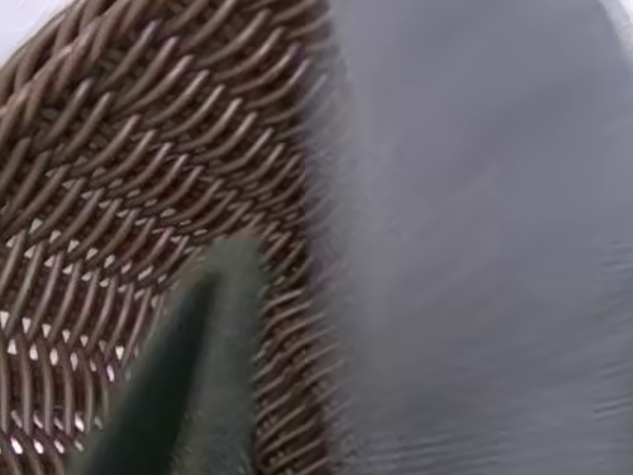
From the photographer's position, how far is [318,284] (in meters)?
0.287

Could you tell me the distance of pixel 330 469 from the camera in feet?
0.864

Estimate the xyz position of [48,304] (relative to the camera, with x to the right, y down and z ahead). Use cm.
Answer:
(-6.8, 1.7, 25.4)

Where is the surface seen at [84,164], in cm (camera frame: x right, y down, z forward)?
(-5.5, -1.7, 24.0)

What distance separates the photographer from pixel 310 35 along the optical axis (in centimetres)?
23.5

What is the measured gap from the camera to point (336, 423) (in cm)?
26.8

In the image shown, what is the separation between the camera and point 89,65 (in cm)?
22.1

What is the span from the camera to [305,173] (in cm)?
26.5

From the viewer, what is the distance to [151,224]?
0.259m

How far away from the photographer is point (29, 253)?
249 mm

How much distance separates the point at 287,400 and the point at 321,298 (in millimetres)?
31

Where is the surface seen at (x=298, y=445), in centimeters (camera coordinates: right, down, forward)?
(-0.5, 5.9, 27.1)

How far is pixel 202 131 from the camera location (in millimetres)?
245
